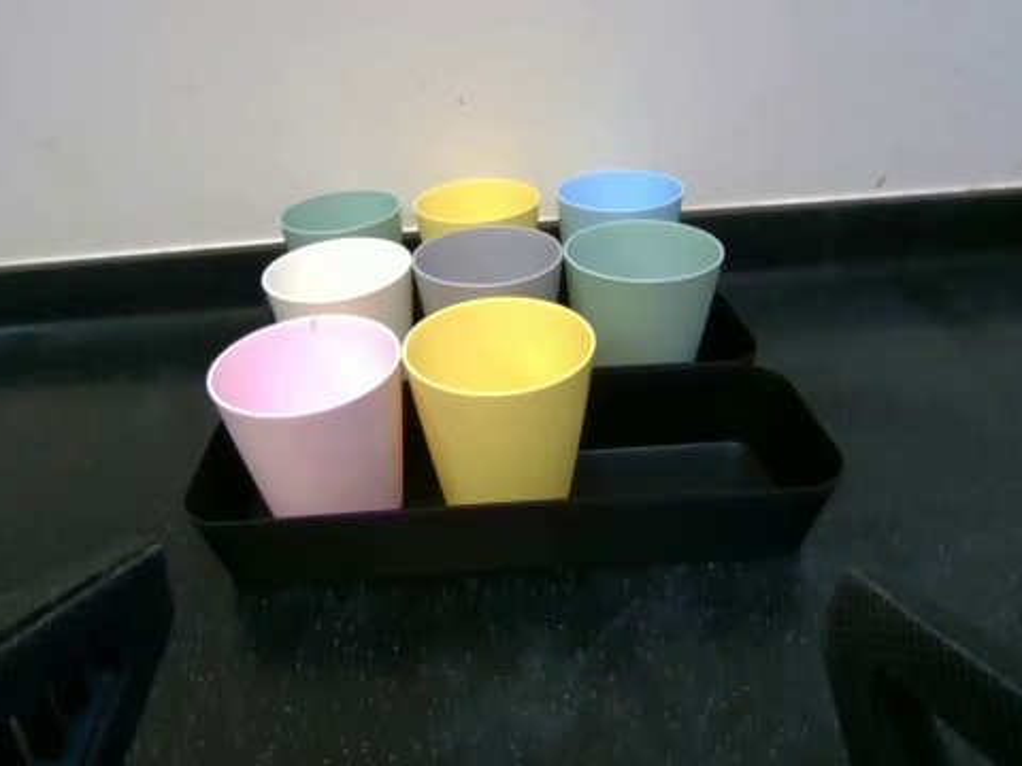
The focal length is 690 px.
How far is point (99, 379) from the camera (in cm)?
44.4
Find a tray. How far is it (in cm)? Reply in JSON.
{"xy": [733, 509], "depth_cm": 27.3}
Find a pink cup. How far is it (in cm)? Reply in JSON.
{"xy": [307, 418], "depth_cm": 25.1}
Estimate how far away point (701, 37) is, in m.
0.450
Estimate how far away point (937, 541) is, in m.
0.299
